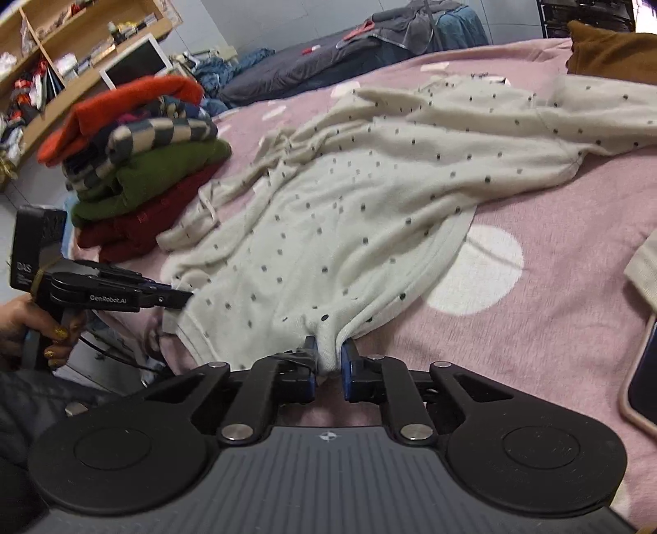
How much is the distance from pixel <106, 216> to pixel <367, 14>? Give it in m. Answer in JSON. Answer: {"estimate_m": 1.773}
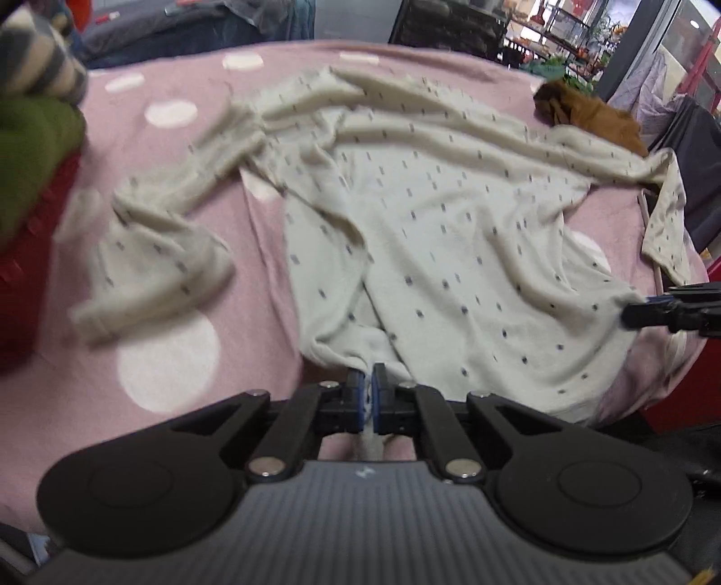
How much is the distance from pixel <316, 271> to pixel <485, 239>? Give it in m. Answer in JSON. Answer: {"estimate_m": 0.153}
